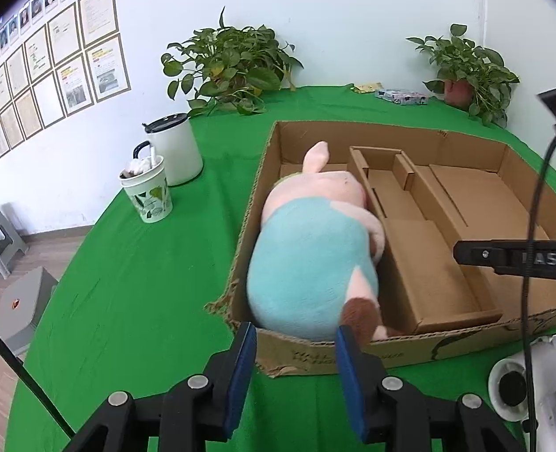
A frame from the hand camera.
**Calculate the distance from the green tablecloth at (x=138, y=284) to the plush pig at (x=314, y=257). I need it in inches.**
From the green tablecloth at (x=138, y=284) to the plush pig at (x=314, y=257) it is 8.8 inches.

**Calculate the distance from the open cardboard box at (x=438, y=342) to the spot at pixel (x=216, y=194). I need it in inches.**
From the open cardboard box at (x=438, y=342) to the spot at pixel (x=216, y=194) it is 13.5 inches.

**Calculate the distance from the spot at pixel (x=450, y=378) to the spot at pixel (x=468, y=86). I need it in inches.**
From the spot at pixel (x=450, y=378) to the spot at pixel (x=468, y=86) it is 41.2 inches.

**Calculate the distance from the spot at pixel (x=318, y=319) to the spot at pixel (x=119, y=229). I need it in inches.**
From the spot at pixel (x=318, y=319) to the spot at pixel (x=119, y=229) it is 13.6 inches.

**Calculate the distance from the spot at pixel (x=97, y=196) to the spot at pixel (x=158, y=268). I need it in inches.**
From the spot at pixel (x=97, y=196) to the spot at pixel (x=158, y=268) it is 59.4 inches.

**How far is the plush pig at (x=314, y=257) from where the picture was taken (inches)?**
The photo places the plush pig at (x=314, y=257) at a depth of 5.9 inches.

